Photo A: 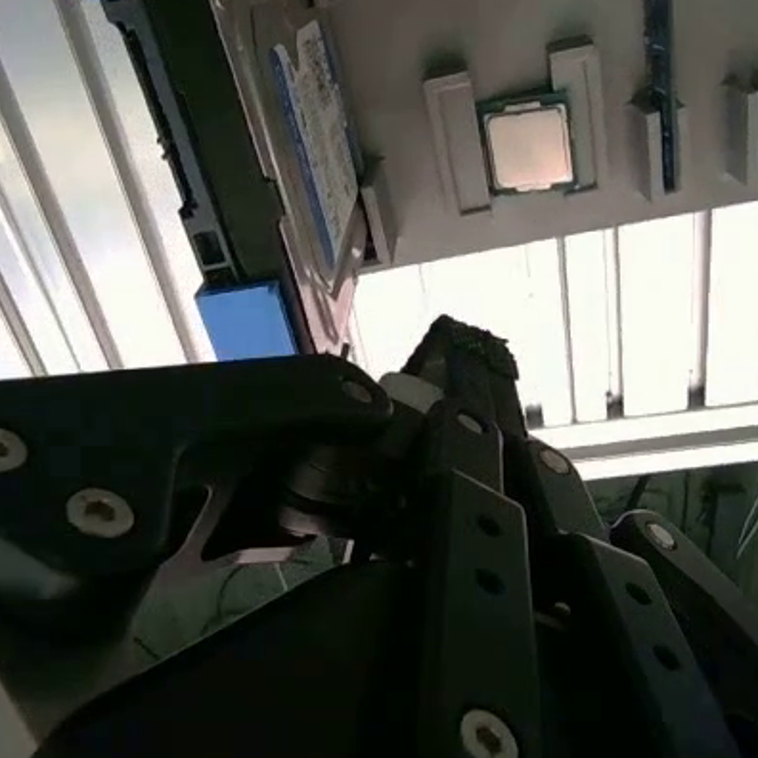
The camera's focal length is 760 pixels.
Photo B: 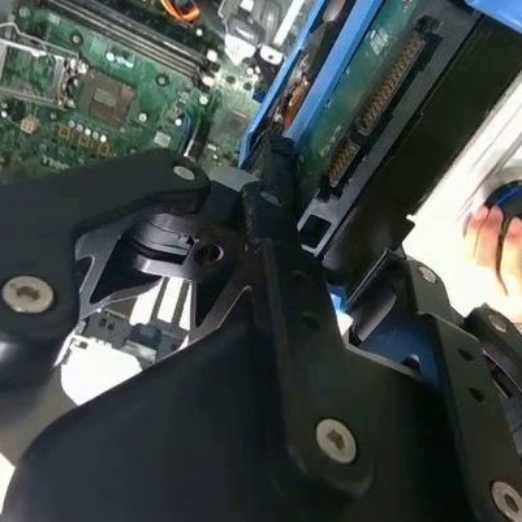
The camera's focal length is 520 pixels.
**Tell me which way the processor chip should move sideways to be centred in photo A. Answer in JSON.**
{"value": "left"}

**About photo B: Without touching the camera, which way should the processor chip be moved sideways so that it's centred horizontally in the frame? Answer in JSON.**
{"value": "right"}

